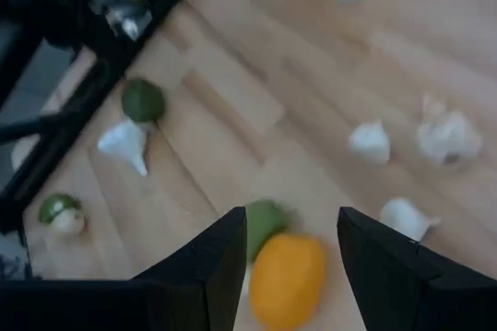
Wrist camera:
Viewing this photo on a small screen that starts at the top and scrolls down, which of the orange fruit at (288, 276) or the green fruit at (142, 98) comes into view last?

the orange fruit

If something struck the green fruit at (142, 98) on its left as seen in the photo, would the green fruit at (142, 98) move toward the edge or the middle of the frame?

the middle

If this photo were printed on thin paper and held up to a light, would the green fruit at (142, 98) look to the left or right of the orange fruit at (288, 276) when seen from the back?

right

